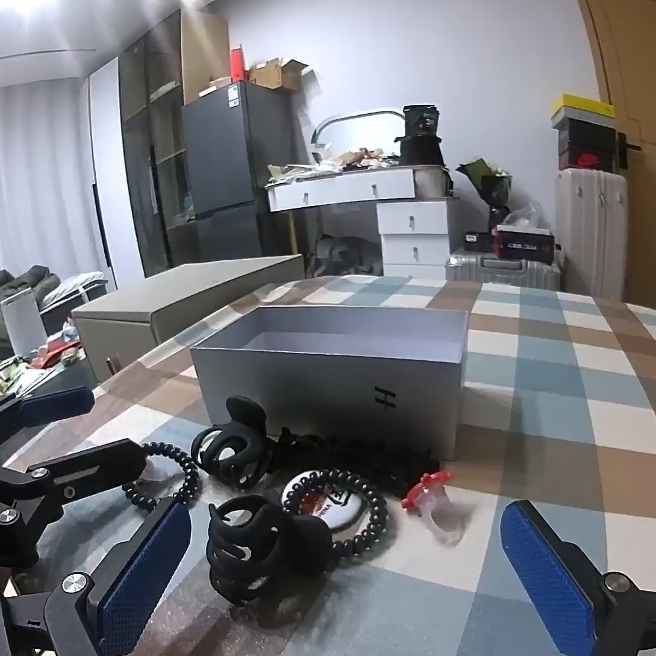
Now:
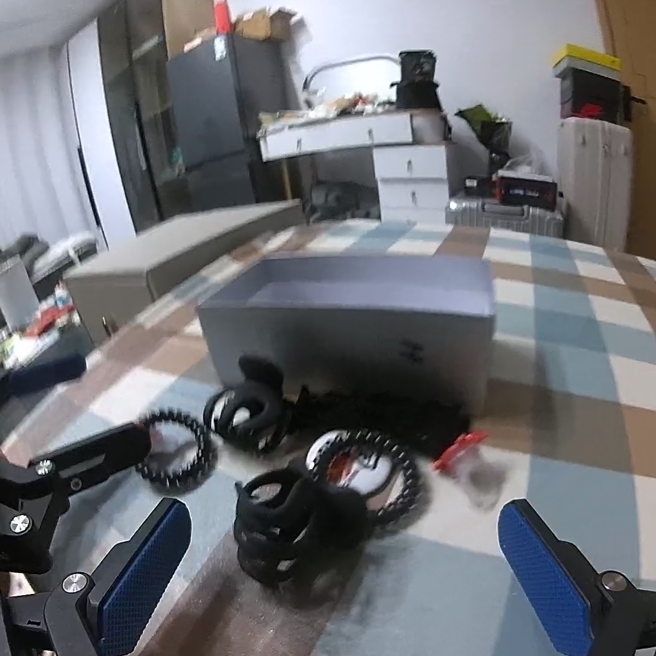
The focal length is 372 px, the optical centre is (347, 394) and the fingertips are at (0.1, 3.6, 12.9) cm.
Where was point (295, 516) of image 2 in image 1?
[262, 536]
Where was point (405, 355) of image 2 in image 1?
[379, 401]
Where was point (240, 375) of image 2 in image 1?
[227, 416]
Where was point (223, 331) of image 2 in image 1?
[214, 372]
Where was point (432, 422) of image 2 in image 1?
[402, 464]
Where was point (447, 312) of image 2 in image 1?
[419, 360]
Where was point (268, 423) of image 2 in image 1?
[250, 460]
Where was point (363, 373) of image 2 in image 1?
[340, 418]
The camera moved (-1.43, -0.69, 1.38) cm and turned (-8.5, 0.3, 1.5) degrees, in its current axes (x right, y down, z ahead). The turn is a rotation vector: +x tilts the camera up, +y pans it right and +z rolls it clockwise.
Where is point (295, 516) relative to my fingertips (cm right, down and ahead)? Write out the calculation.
Same point in image 1: (262, 536)
Lens distortion: too large to triangulate
Estimated depth ≈ 12.0 cm
Right of the camera ≈ -1.8 cm
Down from the camera ≈ 4.1 cm
From the fingertips = (right, down, depth) - fingertips = (-1.8, 4.1, 12.0) - (0.1, 3.6, 12.9) = (-1.9, 0.5, -0.9) cm
Would the fingertips close on that exact spot? yes
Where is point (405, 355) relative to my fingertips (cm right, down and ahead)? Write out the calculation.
Same point in image 1: (379, 401)
Lens distortion: small
Corrected for the turn = (379, 401) rotated by (8.5, -0.3, -1.5) degrees = (377, 345)
Disparity in x = 377 - 405 = -28 px
Pixels from centre = 377 - 347 = 30 px
Depth = (focal length · move right - pixels from centre · move ahead) / disparity = (372 · (-1.43) - 30 · 1.38) / (-28) = (-531.96 - 41.4) / (-28) = -573.36 / (-28) = 20.5 cm
Right of the camera = (x - centre x) · depth / focal length = (405 - 347) · 20.5 / 372 = 3.2 cm
Down from the camera = (y - centre y) · depth / focal length = (355 - 394) · 20.5 / 372 = -2.1 cm
From the fingertips = (right, down, depth) - fingertips = (3.2, -2.1, 20.5) - (0.1, 3.6, 12.9) = (3.1, -5.7, 7.6) cm
Would the fingertips close on that exact spot? no
